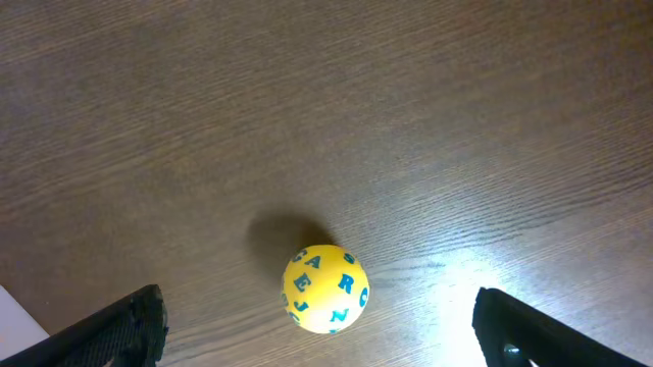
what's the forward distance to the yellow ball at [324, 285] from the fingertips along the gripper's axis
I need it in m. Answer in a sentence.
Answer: Looking down the gripper's axis, the fingertips are behind the yellow ball at [324, 285] by 0.106 m.
